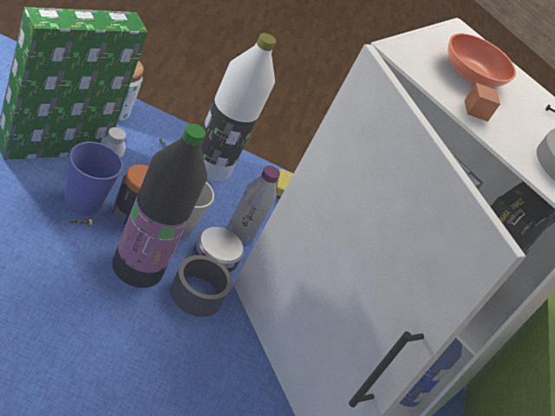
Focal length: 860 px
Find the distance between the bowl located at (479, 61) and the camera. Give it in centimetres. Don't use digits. One hundred twenty-three centimetres.
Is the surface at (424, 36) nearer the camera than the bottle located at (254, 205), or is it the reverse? The surface at (424, 36).
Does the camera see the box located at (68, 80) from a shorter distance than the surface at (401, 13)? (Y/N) Y.
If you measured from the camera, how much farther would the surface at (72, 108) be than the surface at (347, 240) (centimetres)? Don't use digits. Twenty-six centimetres.
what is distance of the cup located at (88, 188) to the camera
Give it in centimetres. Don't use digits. One hundred forty-one centimetres.
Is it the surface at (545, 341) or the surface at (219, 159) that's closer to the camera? The surface at (545, 341).
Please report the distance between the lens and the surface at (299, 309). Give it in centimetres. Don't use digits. One hundred thirty-two centimetres.
